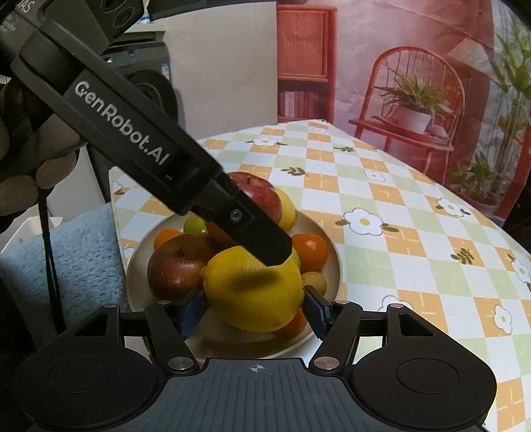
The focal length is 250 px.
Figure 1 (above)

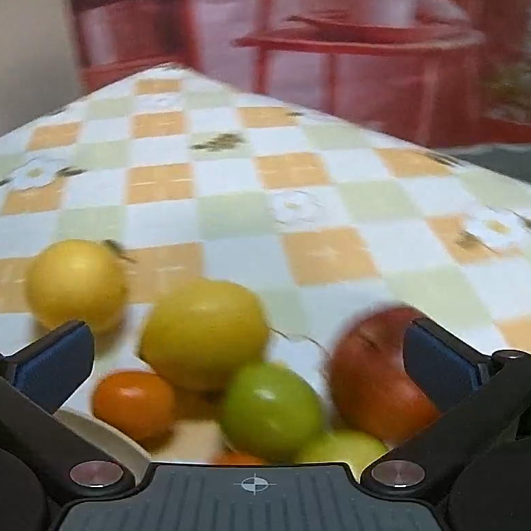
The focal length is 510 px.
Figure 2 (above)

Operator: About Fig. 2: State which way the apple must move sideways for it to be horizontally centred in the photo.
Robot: Left
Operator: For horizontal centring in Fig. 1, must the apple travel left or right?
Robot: Right
